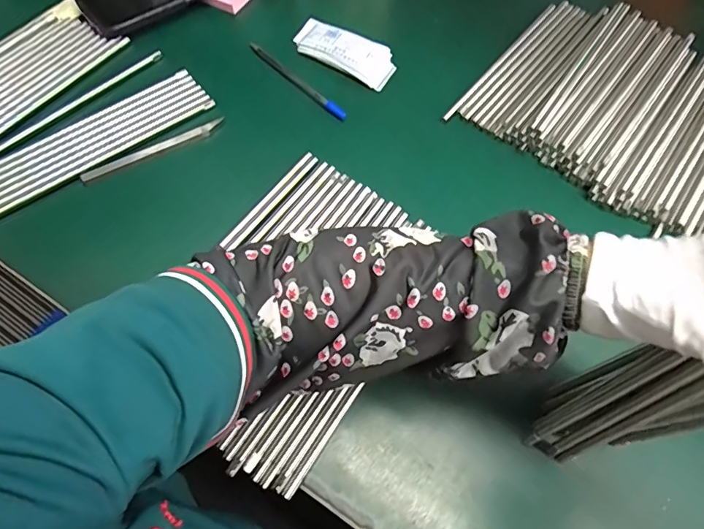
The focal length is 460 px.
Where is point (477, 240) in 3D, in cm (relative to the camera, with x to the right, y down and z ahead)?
(6.4, -1.2, 23.4)

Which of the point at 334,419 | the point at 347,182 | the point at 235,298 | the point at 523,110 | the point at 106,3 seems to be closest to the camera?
the point at 235,298

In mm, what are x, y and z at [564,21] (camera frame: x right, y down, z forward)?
(250, -286, 545)

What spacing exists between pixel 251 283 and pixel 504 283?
0.127 m

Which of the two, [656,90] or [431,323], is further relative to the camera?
[656,90]

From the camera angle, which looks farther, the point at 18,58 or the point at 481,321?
the point at 18,58

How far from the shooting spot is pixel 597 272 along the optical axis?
0.226 meters

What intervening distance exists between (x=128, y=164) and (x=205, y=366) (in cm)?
29.5

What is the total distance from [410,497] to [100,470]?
0.219 m

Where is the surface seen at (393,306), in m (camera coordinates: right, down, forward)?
(0.021, 0.021, 0.233)

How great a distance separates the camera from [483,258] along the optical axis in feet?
0.753

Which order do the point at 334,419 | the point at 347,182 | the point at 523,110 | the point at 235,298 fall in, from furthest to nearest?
the point at 523,110 > the point at 347,182 > the point at 334,419 > the point at 235,298

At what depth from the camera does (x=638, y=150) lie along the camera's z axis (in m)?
0.455

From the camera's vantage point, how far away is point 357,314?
0.234m

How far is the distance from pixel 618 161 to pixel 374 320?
1.138 ft

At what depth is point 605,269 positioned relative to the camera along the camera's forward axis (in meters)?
0.225

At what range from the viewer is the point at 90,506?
16.8 cm

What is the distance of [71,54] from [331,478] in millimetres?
497

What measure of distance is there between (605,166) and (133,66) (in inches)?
18.80

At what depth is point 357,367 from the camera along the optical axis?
0.847ft

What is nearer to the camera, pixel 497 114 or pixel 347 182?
pixel 347 182

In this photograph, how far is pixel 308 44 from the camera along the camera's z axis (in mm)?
510

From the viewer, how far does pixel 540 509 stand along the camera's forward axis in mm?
502
